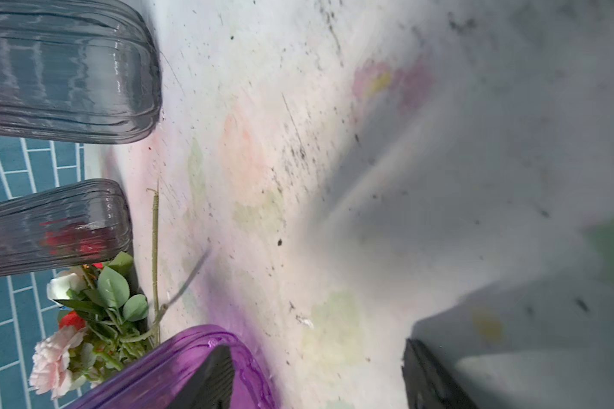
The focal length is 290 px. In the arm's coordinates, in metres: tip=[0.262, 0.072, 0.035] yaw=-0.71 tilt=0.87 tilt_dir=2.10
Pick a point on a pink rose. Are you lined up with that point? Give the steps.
Pink rose: pixel (50, 377)
Spot straight below the gripper: (363, 320)
Gap right in the image ≈ -0.374 m
Gap up in the image ≈ -0.209 m
Image right, in the arm's axes = (cos(yaw), sin(yaw)) = (cos(-0.71), sin(-0.71)) = (0.758, -0.652)
Image up, in the arm's axes = (-sin(yaw), cos(yaw)) = (0.652, 0.758)
Move = gap right × image right + gap up × image up = -0.374 × (0.758, -0.652) + (-0.209) × (0.652, 0.758) = (-0.420, 0.085) m
Target = tip + move = (0.262, 0.072) + (-0.420, 0.085) = (-0.158, 0.157) m
Length of the move = √((-0.420)² + 0.085²) = 0.429 m
Lined up (within 0.02 m)? 0.429 ≥ 0.02, so no
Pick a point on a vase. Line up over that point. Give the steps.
Vase: pixel (62, 227)
Spot straight below the gripper: (363, 320)
Gap right in the image ≈ -0.374 m
Gap up in the image ≈ -0.039 m (measured parallel to the ground, though from here the point appears above the landing spot)
Image right, in the arm's axes = (cos(yaw), sin(yaw)) = (cos(-0.71), sin(-0.71)) = (0.758, -0.652)
Image up, in the arm's axes = (-sin(yaw), cos(yaw)) = (0.652, 0.758)
Move = gap right × image right + gap up × image up = -0.374 × (0.758, -0.652) + (-0.039) × (0.652, 0.758) = (-0.309, 0.214) m
Target = tip + move = (0.262, 0.072) + (-0.309, 0.214) = (-0.047, 0.286) m
Length of the move = √((-0.309)² + 0.214²) = 0.376 m
Lined up before moving (within 0.02 m)? 0.376 ≥ 0.02, so no
